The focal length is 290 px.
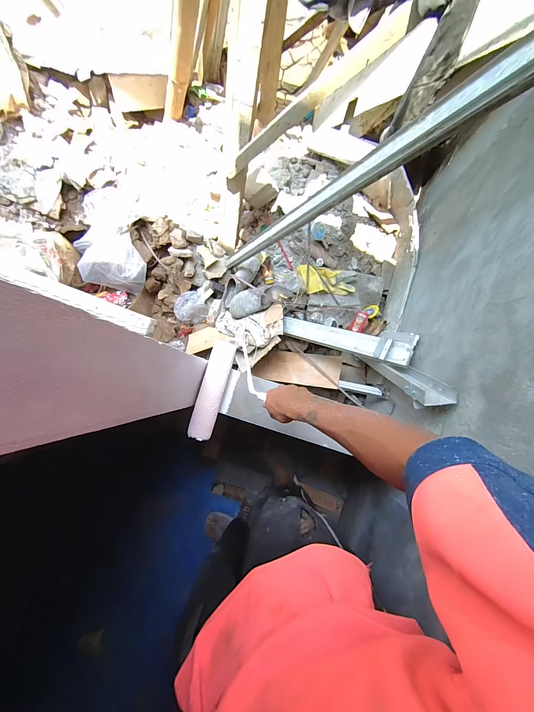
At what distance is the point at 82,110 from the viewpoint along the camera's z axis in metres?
1.43

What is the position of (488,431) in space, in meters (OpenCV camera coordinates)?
(0.442, 0.152, 0.586)

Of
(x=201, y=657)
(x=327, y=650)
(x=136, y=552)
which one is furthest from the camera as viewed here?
(x=136, y=552)

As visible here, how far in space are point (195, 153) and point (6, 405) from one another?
1.58 m

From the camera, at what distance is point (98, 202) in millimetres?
1286

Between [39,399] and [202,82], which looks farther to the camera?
[202,82]

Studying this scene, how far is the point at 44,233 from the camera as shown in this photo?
4.129 feet

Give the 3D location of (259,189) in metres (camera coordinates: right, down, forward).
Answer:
(-0.030, -0.657, 1.155)

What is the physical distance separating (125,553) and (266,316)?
119.9 centimetres

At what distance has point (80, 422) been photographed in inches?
10.96

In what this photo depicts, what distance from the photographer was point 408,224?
1338mm

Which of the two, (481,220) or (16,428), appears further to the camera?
(481,220)

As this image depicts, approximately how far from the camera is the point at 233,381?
755 millimetres

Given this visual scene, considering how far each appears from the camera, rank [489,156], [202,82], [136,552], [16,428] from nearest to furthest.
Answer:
[16,428]
[489,156]
[136,552]
[202,82]

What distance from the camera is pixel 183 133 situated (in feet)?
4.72

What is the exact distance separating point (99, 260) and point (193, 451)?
95.3 cm

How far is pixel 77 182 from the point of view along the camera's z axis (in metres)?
1.26

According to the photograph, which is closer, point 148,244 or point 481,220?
point 481,220

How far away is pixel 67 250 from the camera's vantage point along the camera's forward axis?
127.8cm

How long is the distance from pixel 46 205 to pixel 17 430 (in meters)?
1.51

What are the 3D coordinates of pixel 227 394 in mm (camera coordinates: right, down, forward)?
(-101, 97, 749)

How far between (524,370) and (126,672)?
67.76 inches

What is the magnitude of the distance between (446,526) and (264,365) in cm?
116.8
